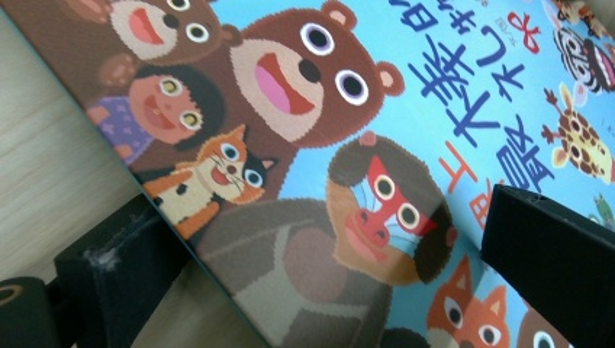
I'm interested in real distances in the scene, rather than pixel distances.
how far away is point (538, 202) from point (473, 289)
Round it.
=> The direct distance between point (473, 289) and point (538, 202) works out to 1 inch.
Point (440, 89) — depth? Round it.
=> In camera coordinates, point (440, 89) has a depth of 4 inches.
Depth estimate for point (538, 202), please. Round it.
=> Point (538, 202) appears at a camera distance of 3 inches.
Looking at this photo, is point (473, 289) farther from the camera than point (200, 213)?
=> Yes.
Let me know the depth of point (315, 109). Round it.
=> The range from the camera to point (315, 109) is 3 inches.
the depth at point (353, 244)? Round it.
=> Point (353, 244) appears at a camera distance of 3 inches.
